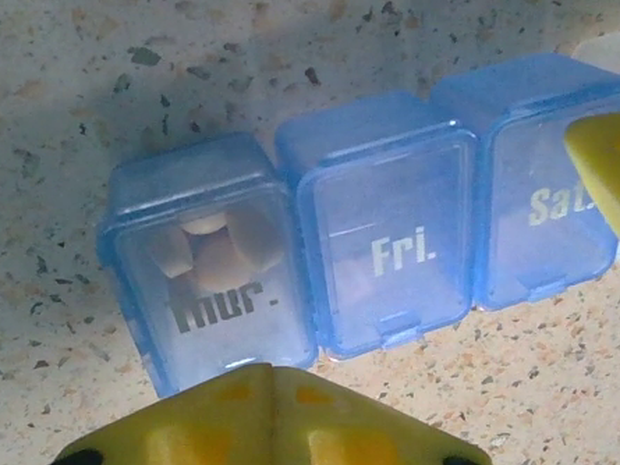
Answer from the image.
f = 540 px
distance camera to the pill box located at (375, 240) - 0.09 meters
closer to camera (the surface at (149, 418) vs the surface at (549, 376)) - the surface at (149, 418)
lens-to-surface at (119, 350) distance - 0.11 meters
the surface at (523, 67) depth value - 0.10 meters
3D distance between the pill box located at (375, 240) and the surface at (523, 67) - 0.04 meters
estimated 3D distance, the surface at (549, 376) to the surface at (119, 350) - 0.10 meters
range the surface at (10, 295) to the surface at (247, 135) - 0.05 meters
distance from camera to the surface at (10, 295) - 0.10 meters
